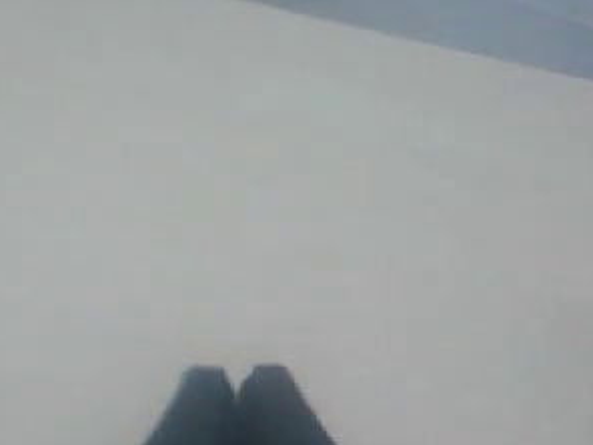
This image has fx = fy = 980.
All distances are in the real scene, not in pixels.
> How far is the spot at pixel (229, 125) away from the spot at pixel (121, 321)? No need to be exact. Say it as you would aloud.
Seventeen centimetres.
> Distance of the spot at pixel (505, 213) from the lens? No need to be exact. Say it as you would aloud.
Fifty-two centimetres.
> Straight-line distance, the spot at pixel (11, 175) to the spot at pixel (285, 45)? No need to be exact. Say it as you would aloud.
Twenty-four centimetres.
